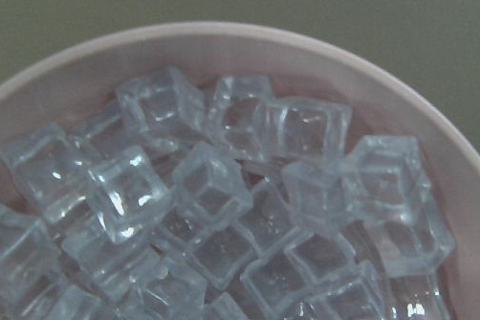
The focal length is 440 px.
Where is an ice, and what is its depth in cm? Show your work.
Location: (47, 168)
Edges: (30, 134), (73, 210)
Size in pixels = √((73 − 30)² + (210 − 134)²) = 87 px
Actual size ≈ 2.9 cm
Distance from the camera = focal length × actual size ÷ size in pixels = 440 × 2.9 ÷ 87 = 14.7 cm
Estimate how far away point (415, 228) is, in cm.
15.5
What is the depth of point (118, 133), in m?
0.153
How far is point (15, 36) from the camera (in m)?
0.212
